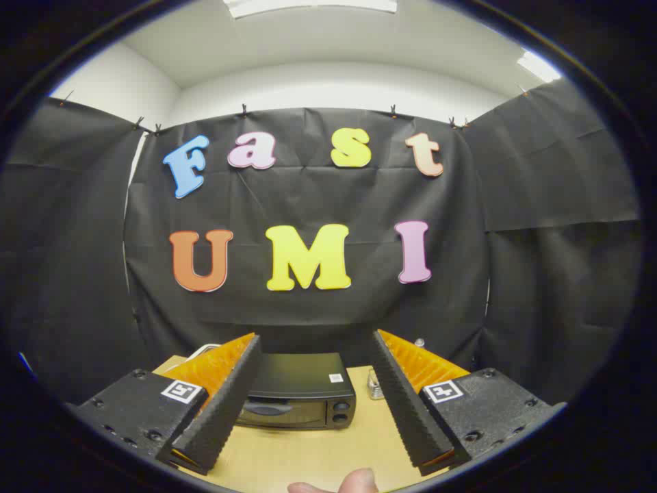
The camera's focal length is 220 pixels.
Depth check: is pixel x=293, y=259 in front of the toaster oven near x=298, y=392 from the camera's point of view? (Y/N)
N.
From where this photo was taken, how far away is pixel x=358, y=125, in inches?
I'd estimate 40 inches.
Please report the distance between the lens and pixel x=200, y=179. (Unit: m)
Depth: 0.92 metres.
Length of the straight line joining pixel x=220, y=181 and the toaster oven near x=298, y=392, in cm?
About 103 centimetres apart.
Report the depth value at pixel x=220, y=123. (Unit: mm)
About 955 millimetres from the camera.
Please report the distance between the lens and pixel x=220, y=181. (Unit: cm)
Roughly 93 centimetres.
